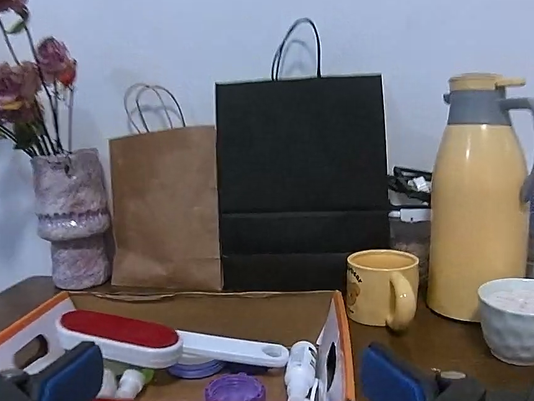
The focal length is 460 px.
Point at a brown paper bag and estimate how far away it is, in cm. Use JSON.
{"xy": [164, 207], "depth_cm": 76.4}
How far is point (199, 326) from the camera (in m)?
0.525
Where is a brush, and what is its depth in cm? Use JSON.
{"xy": [120, 335], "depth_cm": 43.1}
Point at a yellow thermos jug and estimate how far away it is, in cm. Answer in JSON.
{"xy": [477, 201], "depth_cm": 50.4}
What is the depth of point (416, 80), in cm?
70.2
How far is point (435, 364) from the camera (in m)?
0.447
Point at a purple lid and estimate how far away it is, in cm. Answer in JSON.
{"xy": [235, 389], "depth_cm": 39.9}
